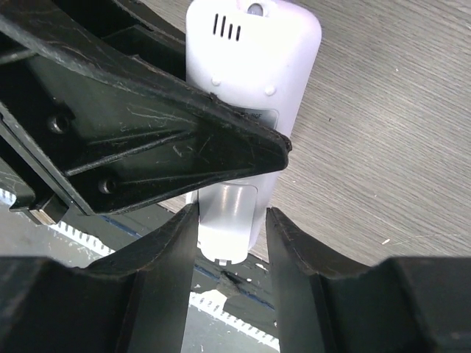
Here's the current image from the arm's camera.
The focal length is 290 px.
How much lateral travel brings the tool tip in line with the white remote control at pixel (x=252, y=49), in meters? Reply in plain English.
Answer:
Lining my fingers up with the white remote control at pixel (x=252, y=49) takes a sideways move of 0.008 m right.
